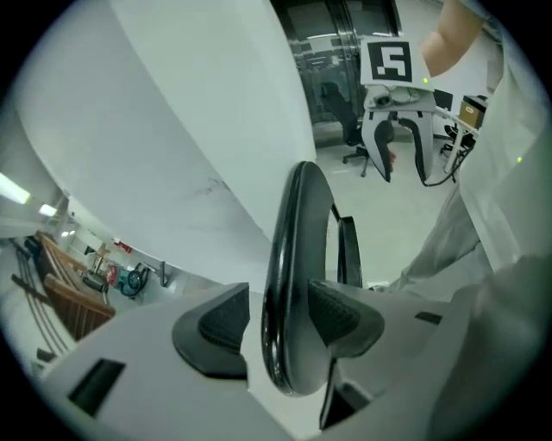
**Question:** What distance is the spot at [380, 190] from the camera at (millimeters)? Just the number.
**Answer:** 1203

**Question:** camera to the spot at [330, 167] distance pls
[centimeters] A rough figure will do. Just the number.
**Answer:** 167

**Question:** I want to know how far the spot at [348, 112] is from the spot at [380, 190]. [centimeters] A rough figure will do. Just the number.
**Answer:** 103

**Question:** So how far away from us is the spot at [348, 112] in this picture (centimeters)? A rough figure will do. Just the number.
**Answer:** 122

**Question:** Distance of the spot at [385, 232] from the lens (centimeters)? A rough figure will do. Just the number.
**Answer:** 96

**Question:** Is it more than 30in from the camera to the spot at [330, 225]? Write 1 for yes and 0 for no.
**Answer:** 1

